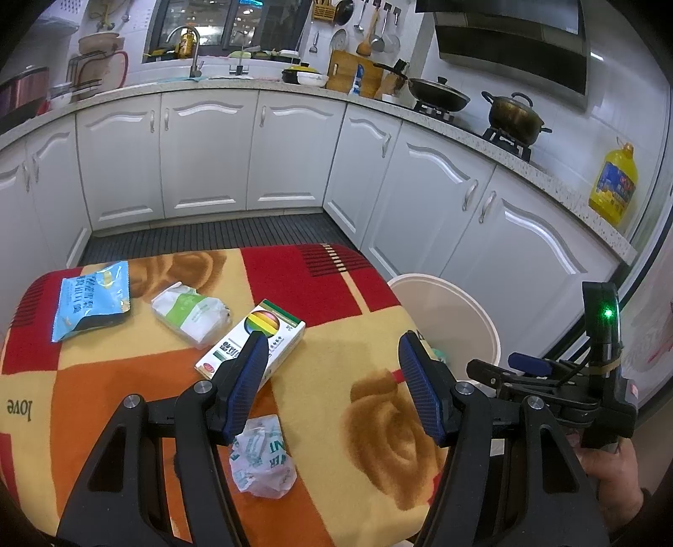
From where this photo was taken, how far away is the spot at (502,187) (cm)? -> The camera is 57.8 cm from the spot at (502,187).
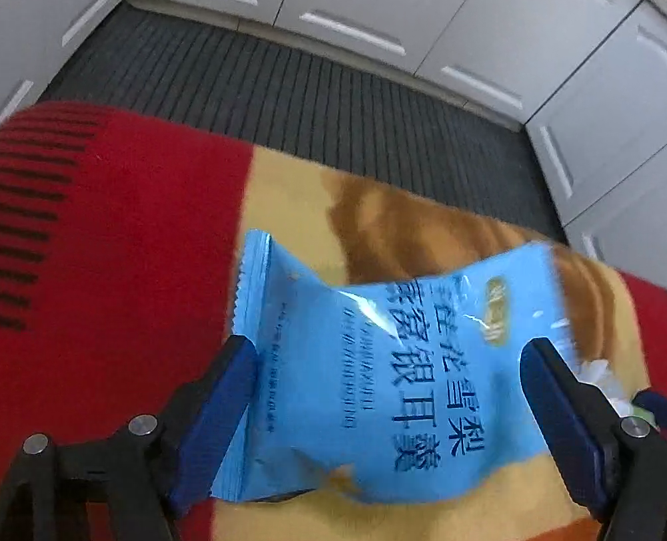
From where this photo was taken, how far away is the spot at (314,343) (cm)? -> The camera is 11.2 cm from the spot at (314,343).
